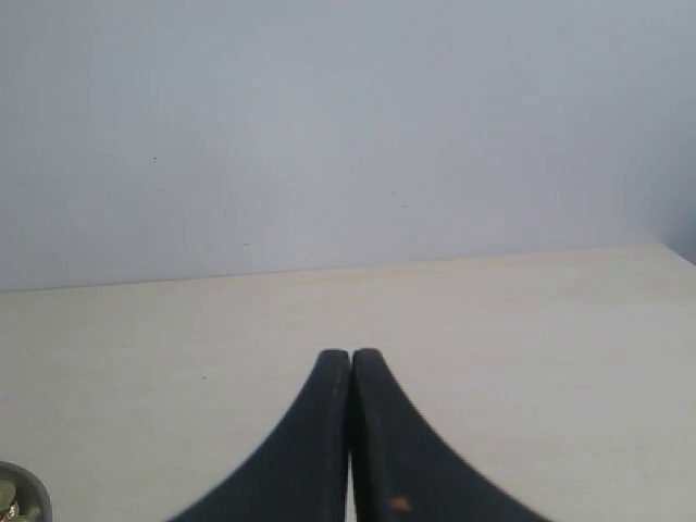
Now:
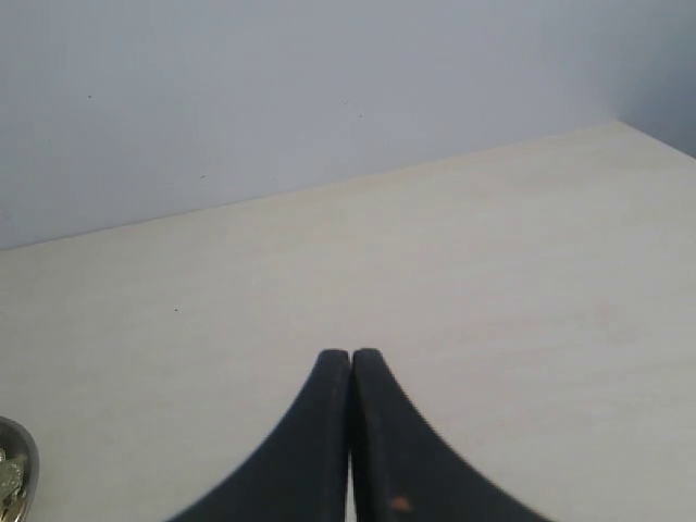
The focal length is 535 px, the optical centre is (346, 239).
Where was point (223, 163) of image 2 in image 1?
[267, 234]
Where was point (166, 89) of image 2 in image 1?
[227, 160]
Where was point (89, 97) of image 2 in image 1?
[154, 159]
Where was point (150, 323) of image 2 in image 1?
[177, 388]
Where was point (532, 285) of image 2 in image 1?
[568, 406]
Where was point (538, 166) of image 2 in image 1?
[578, 279]
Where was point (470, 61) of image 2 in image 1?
[519, 168]
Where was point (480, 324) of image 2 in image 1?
[512, 441]
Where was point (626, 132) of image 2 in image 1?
[669, 255]
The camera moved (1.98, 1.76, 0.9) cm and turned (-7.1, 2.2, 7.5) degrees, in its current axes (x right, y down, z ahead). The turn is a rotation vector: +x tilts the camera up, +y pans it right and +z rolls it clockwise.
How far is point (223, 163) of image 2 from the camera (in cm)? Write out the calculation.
Match in image 1: (267, 234)
Lens distortion: small
Without the rotation = (267, 234) rotated by (7.1, -2.2, -7.5) degrees = (241, 179)
Parallax in x = 241 - 223 = 18 px
Pixels from centre = 241 - 346 = -105 px
Depth = (focal length * move right - pixels from centre * move ahead) / parallax = (535 * 1.98 - (-105) * 0.9) / 18 = (1059.3 - (-94.5)) / 18 = 1153.8 / 18 = 64.1 cm
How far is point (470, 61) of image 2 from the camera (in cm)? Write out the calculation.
Match in image 1: (519, 168)
Lens distortion: small
Without the rotation = (519, 168) rotated by (7.1, -2.2, -7.5) degrees = (486, 79)
Parallax in y = 79 - 61 = 18 px
Pixels from centre = 79 - 239 = -160 px
Depth = (focal length * move down - pixels from centre * move ahead) / parallax = (535 * 1.76 - (-160) * 0.9) / 18 = (941.6 - (-144)) / 18 = 1085.6 / 18 = 60.3 cm
